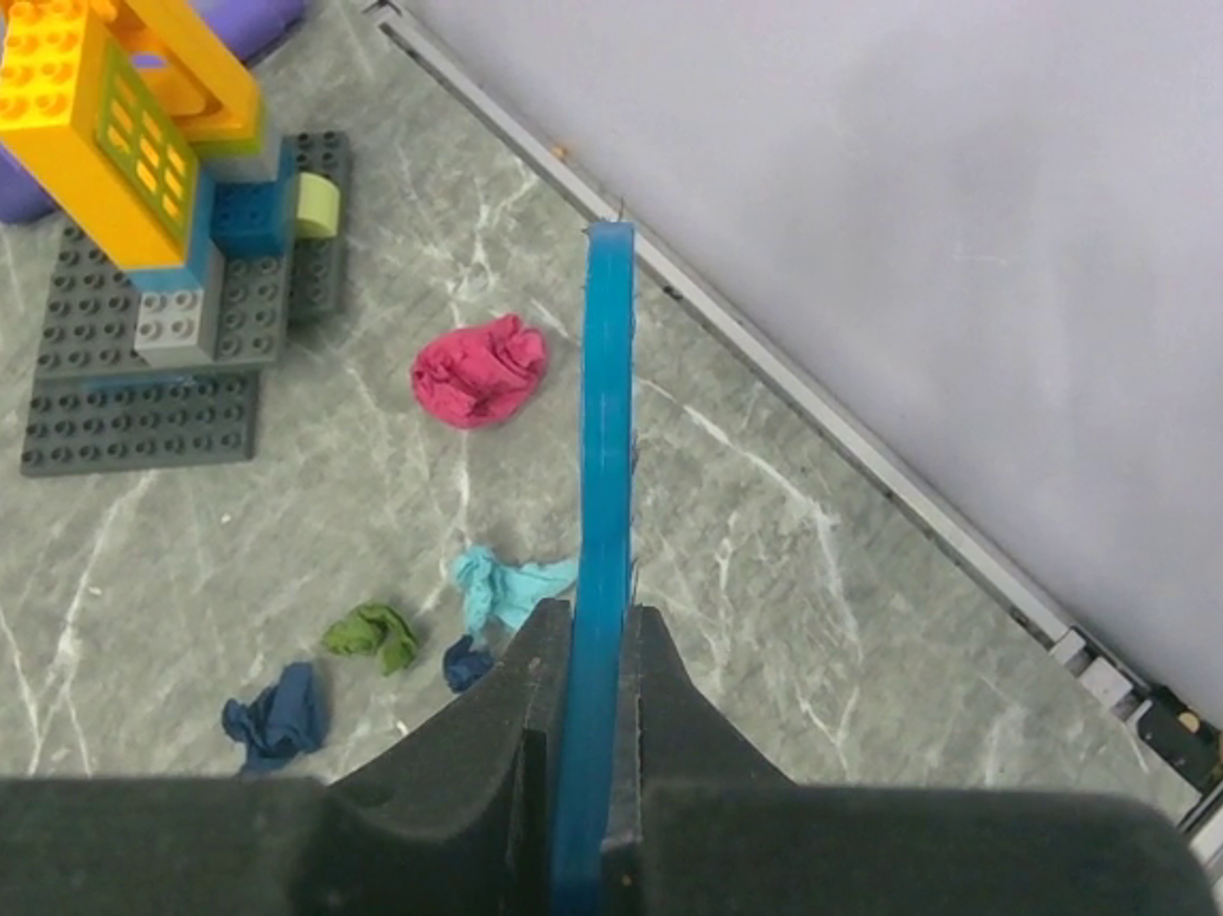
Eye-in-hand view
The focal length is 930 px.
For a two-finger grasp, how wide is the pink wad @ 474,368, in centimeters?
about 5.3 centimeters
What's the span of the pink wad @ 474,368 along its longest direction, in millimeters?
about 75 millimeters
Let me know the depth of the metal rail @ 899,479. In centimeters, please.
about 49.0 centimeters
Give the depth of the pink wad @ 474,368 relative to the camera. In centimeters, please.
about 48.8 centimeters
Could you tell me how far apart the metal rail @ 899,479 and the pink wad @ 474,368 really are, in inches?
about 9.1 inches
